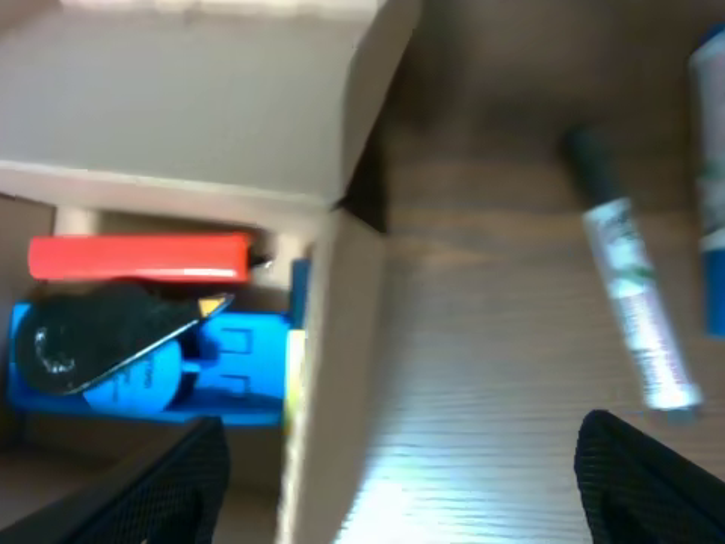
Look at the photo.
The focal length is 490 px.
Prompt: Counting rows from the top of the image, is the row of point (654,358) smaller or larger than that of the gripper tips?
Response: smaller

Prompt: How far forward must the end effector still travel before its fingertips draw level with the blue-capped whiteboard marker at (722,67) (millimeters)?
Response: about 160 mm

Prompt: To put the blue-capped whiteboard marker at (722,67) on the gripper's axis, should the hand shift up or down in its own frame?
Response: up

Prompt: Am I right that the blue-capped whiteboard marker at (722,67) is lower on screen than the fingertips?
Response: no

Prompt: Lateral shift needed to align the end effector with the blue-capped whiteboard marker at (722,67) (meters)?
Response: 0.142 m to the right

